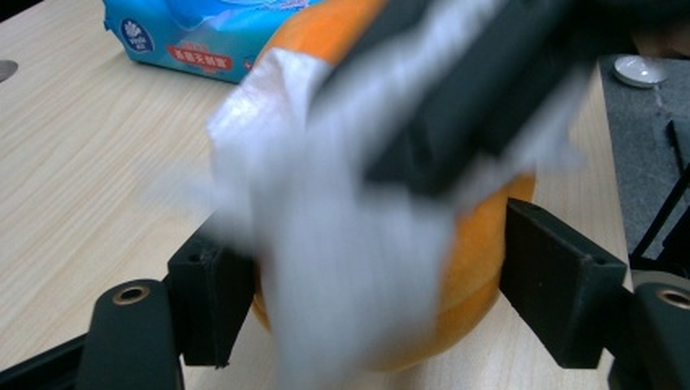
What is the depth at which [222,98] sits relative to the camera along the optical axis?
0.924 feet

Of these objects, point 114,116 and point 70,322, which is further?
point 114,116

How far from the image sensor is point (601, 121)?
0.249 meters

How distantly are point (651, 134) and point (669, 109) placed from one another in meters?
0.157

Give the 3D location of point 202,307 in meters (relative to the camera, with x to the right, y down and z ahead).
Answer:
(-0.033, 0.026, 0.082)

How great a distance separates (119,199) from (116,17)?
16.3cm

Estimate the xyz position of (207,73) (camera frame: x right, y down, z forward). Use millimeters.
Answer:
(-113, -100, 289)

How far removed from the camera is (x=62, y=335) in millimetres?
172

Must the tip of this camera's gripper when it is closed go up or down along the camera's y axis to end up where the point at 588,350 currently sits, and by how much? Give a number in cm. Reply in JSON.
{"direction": "down", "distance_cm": 2.9}

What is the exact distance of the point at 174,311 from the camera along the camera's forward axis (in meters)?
0.084

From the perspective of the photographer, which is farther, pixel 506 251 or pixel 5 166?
pixel 5 166

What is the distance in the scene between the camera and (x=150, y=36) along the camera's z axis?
280 millimetres

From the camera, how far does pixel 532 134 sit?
0.060 metres

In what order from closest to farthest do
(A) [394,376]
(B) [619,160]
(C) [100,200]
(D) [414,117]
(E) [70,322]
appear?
(D) [414,117], (A) [394,376], (E) [70,322], (C) [100,200], (B) [619,160]

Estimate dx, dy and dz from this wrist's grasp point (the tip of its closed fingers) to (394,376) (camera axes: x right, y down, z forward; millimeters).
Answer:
(12, 72, 40)

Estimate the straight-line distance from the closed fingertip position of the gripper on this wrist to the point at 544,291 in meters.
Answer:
0.051

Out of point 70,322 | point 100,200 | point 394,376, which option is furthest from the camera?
point 100,200

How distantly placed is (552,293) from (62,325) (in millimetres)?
215

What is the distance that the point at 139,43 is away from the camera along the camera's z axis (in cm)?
29.0

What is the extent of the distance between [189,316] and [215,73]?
9.73 inches

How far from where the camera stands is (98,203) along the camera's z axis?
0.222 metres

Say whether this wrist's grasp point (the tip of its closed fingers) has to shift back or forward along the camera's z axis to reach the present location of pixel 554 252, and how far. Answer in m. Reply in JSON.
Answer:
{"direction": "back", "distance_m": 0.026}

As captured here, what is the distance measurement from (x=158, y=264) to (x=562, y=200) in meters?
0.234

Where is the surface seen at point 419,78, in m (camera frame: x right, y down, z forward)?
(0.010, -0.015, 0.046)

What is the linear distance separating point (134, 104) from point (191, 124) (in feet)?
0.199

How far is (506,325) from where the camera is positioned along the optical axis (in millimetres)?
165

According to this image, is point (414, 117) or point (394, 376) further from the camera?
point (394, 376)
